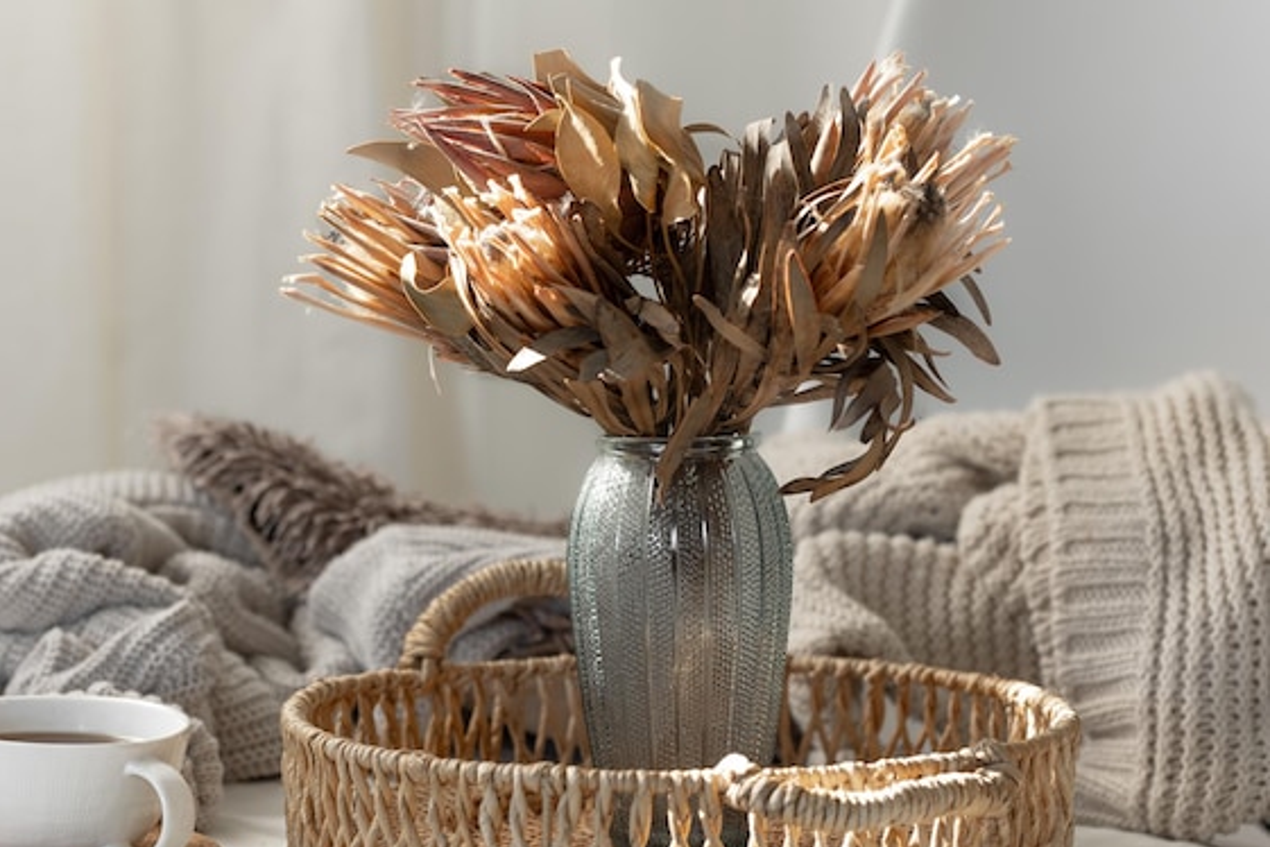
Of the white ceramic cup and the chunky knit throw near column 175, row 608, the one farther from the camera is the chunky knit throw.
Of the surface at column 193, row 139 and the surface at column 1008, row 709, the camera is closer to the surface at column 1008, row 709.
Seen from the camera, the gray glass vase near column 682, row 612 lies at a depth of 1.30 m.
From where the picture was taken, the bouquet of dried flowers is about 1.29 m away.
The range from the camera to the surface at column 813, row 50 is 2.12 m.
